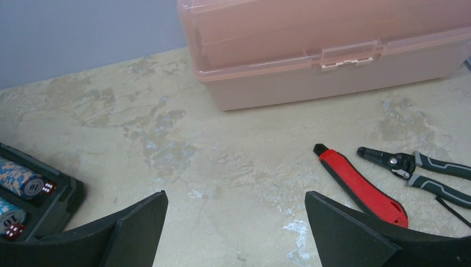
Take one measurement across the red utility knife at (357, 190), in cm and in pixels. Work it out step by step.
Real size ≈ 3.2 cm
Opposite edges: (351, 197), (366, 180)
Size in pixels = sqrt((366 - 351)^2 + (197 - 180)^2) = 23 px
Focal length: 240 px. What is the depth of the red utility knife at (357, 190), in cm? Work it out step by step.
Distance from the camera = focal length * real size / size in pixels = 240 * 3.2 / 23 = 33.4 cm
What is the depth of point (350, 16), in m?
0.295
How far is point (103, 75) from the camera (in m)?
0.549
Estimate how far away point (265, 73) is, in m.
0.336
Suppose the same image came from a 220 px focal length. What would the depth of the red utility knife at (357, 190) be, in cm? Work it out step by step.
Distance from the camera = focal length * real size / size in pixels = 220 * 3.2 / 23 = 30.6 cm
